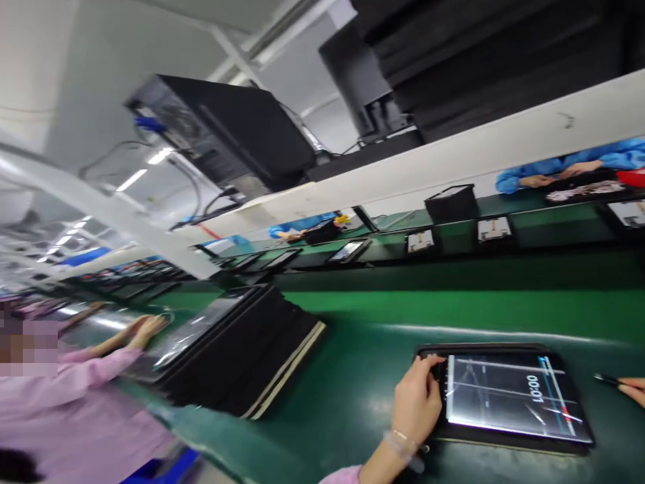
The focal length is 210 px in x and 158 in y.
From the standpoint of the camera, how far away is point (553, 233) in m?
0.418

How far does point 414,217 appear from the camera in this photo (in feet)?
3.681

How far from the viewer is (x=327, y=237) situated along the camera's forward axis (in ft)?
5.189

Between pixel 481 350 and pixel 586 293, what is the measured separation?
26.3 cm

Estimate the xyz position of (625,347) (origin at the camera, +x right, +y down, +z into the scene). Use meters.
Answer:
(0.438, 0.223, 0.166)

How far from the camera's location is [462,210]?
2.466 feet

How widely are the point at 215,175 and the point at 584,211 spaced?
3.786 feet

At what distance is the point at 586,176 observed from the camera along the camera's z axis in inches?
20.78

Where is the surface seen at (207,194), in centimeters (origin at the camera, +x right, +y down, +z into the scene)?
(-29.6, -18.0, 78.9)

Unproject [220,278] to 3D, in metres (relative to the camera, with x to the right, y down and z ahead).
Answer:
(-0.260, 0.139, 0.777)

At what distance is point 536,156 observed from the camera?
113mm

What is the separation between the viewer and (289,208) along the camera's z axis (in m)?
0.349

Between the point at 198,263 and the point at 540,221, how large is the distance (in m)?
1.035

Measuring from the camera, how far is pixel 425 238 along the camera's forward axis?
796 mm

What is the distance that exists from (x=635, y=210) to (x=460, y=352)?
72.1cm

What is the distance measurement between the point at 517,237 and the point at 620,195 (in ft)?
1.353

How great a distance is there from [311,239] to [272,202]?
1.246 m

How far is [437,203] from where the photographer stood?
85.9cm
